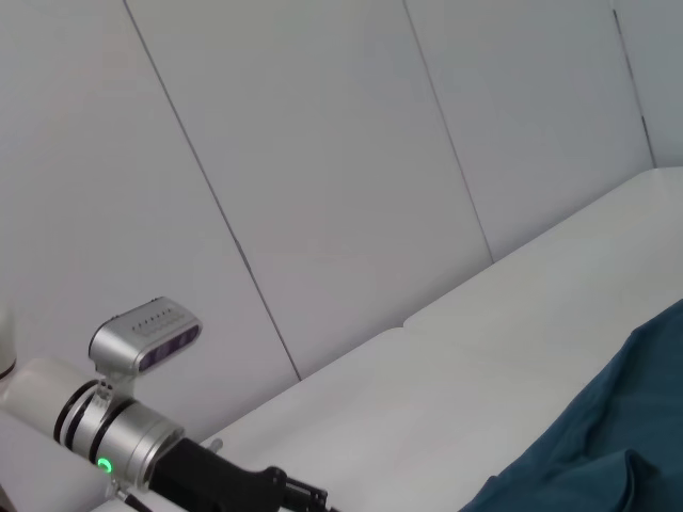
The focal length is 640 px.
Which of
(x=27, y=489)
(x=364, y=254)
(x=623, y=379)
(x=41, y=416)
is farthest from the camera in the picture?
(x=364, y=254)

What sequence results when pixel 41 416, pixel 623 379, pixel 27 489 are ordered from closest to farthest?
pixel 41 416, pixel 623 379, pixel 27 489

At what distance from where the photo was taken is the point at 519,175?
1.07 m

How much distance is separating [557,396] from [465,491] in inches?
5.77

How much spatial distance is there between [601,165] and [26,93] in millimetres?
894

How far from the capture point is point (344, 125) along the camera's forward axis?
0.93 metres

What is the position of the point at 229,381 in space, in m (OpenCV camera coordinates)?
(-0.165, 0.173, 0.908)

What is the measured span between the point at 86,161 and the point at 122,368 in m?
0.39

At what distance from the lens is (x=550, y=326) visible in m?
0.79

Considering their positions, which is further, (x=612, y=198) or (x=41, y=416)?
(x=612, y=198)

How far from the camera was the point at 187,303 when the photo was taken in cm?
87.2

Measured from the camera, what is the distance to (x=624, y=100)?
3.633 feet

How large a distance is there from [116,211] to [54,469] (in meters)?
0.33

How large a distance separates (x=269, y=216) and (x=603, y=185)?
608mm

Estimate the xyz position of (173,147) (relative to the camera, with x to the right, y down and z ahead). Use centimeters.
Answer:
(-22.5, -14.2, 83.8)

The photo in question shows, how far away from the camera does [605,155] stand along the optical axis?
44.33 inches

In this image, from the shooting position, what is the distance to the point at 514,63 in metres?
1.02

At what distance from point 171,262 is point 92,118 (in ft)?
0.66

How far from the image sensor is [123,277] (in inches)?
32.78

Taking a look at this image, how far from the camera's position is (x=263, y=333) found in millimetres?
922

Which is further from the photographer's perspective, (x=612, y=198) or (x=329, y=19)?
(x=612, y=198)

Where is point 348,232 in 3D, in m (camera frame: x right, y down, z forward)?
(0.001, -0.038, 0.959)

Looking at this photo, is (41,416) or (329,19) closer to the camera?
(41,416)
